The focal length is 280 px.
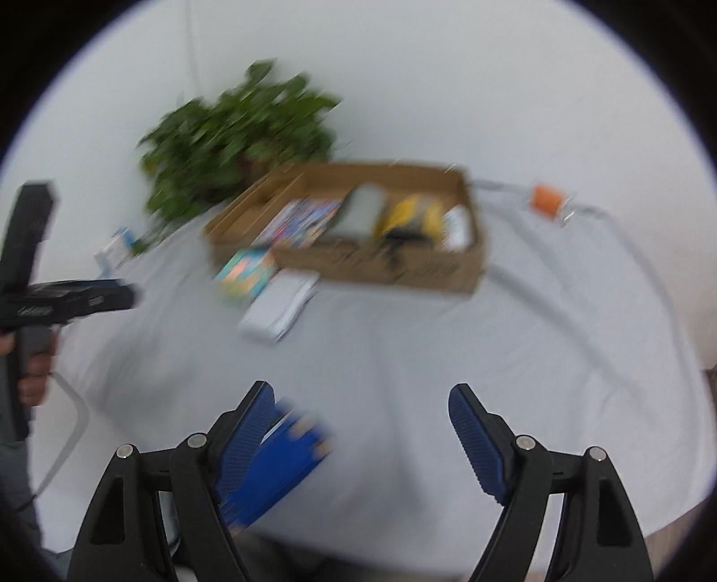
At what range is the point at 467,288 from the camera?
0.341m

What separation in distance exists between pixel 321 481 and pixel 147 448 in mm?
185

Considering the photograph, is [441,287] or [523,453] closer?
[523,453]

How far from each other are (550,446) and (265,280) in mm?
394

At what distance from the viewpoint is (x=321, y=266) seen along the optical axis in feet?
1.189

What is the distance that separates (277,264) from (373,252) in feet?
0.456

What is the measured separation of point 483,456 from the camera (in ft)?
0.230

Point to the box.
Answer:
(403, 269)

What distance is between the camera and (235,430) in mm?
73

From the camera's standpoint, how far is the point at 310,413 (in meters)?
0.235

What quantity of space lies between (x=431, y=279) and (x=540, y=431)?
0.224m

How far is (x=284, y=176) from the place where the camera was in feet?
1.957

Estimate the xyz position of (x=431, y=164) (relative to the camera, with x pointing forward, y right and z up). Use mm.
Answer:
(679, 209, 388)

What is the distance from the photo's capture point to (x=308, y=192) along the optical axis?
61.6cm

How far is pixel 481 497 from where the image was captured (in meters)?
0.165

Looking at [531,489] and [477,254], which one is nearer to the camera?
[531,489]

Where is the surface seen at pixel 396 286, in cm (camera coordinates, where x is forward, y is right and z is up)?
(35.8, 5.2, 2.2)
